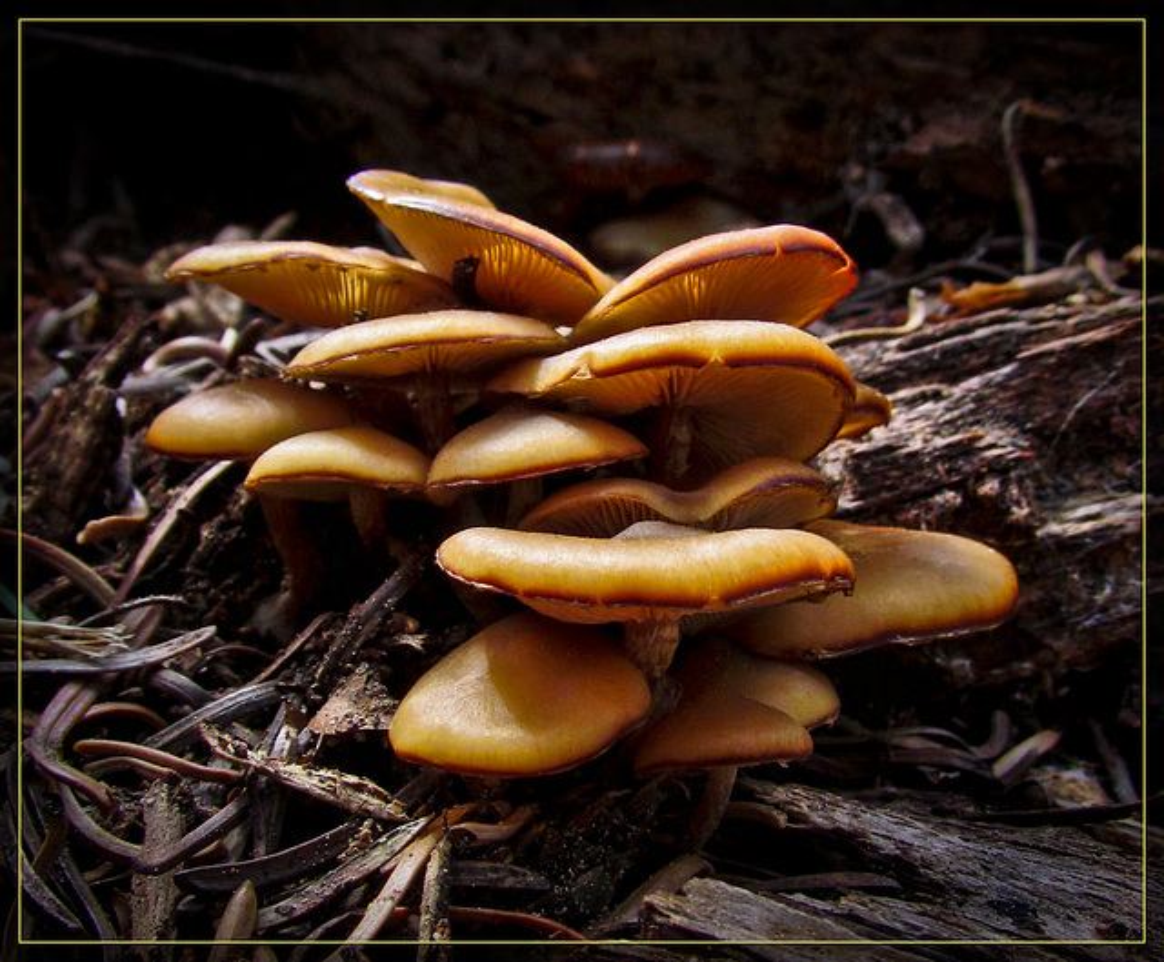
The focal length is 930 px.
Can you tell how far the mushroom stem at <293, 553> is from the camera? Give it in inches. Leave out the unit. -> 4.5
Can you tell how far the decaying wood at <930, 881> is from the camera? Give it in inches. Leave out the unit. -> 3.7
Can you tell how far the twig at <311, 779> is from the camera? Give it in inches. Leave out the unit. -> 3.6
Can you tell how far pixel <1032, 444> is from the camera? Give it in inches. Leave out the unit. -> 5.0
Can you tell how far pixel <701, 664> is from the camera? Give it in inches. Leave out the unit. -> 4.0
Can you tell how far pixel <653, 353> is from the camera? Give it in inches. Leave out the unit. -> 3.3
